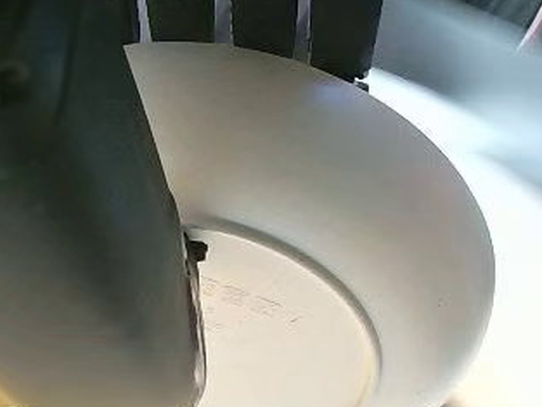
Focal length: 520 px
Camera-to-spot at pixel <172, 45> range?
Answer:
4.3 inches.
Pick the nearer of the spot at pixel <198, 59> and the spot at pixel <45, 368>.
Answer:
The spot at pixel <45, 368>.
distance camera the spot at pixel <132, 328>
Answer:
2.7 inches.
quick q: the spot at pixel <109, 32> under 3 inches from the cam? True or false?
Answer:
True.
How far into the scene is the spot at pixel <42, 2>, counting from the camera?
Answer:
1.9 inches.
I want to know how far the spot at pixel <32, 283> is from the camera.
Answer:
2.4 inches.
